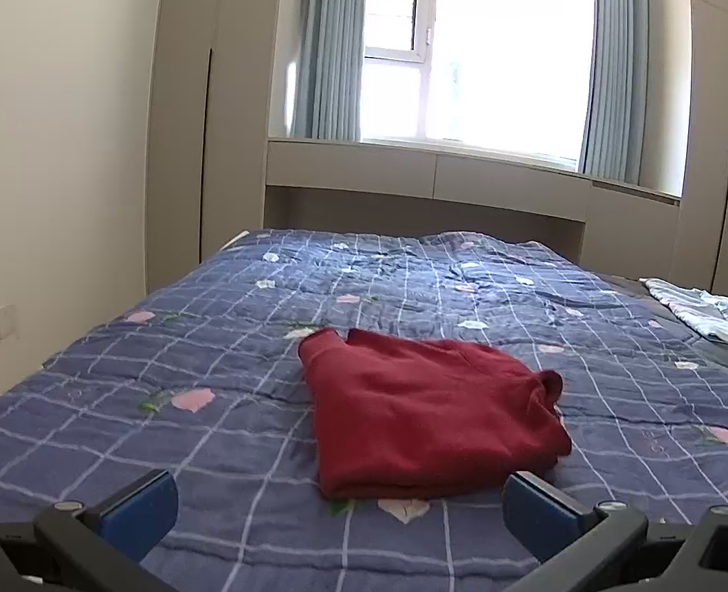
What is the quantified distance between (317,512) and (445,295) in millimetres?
715

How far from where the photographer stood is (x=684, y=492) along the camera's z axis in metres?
0.362

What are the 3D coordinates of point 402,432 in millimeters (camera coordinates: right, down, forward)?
(30, 105, 385)

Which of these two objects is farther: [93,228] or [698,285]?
[698,285]

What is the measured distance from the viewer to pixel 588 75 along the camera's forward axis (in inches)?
89.70

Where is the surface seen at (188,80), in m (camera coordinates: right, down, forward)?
(-0.735, -0.946, 1.966)

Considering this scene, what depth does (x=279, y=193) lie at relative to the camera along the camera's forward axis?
7.322ft

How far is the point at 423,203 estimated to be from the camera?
7.227 feet

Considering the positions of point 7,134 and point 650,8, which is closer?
point 7,134

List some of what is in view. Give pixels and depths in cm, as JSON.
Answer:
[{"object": "dark red garment", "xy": [425, 419], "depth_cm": 40.3}, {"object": "wardrobe", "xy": [212, 82], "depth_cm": 196.7}, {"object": "blue checked quilt", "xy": [212, 426], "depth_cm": 42.6}]

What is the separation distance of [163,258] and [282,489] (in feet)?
6.630

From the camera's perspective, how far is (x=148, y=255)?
7.082 feet

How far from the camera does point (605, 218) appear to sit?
6.637ft

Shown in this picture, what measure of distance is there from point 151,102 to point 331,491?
83.83 inches

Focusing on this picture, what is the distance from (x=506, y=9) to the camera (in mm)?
2364

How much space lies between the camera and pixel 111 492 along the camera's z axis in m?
0.313

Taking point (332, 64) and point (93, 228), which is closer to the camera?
point (93, 228)

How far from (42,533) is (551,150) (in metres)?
2.737
